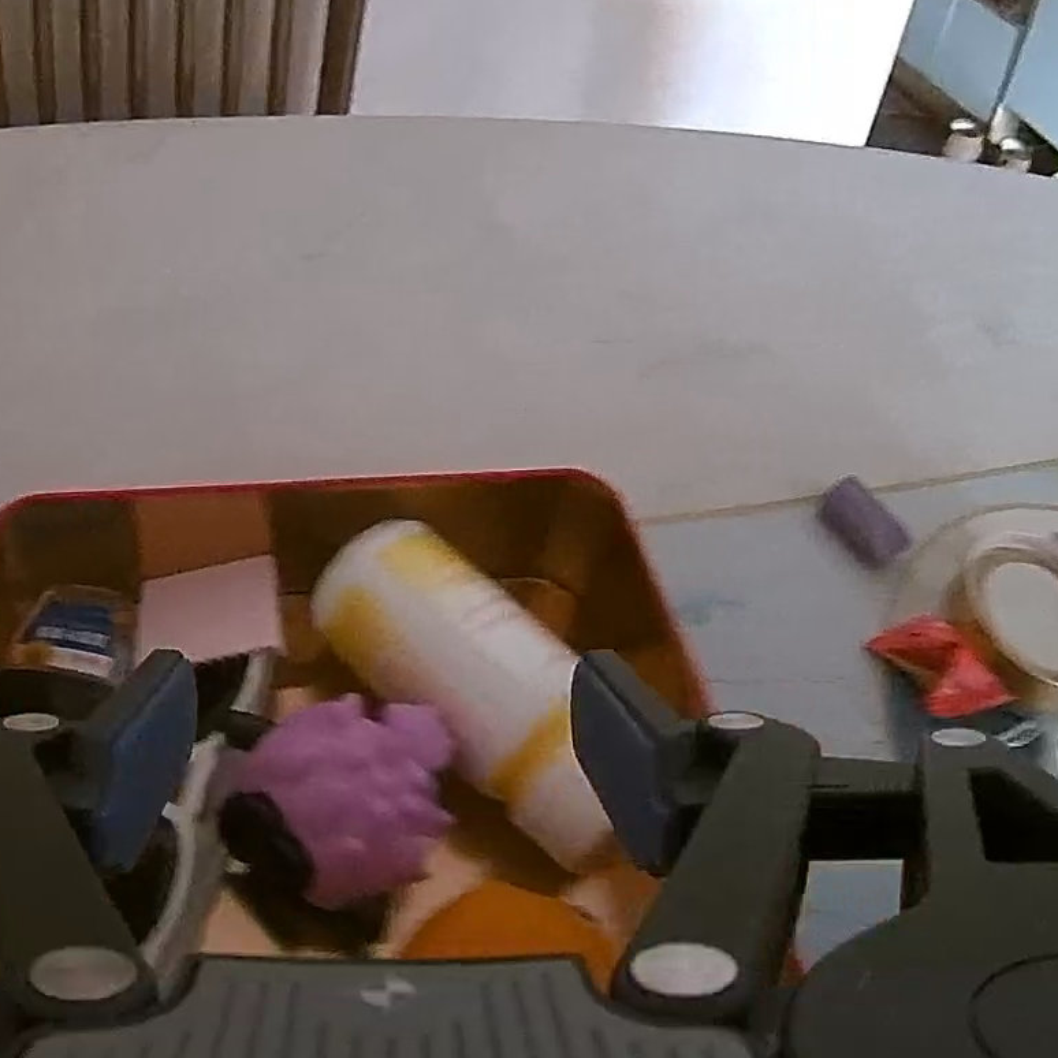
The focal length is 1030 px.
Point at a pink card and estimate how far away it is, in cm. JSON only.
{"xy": [212, 604], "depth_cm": 29.1}
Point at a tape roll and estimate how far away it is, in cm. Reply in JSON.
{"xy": [1032, 618], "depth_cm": 32.7}
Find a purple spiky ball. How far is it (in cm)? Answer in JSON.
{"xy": [362, 796], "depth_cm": 22.8}
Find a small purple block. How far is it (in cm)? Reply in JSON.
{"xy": [861, 522], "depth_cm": 36.6}
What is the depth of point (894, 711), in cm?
31.7
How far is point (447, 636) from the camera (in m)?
0.27
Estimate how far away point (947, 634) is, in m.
0.32
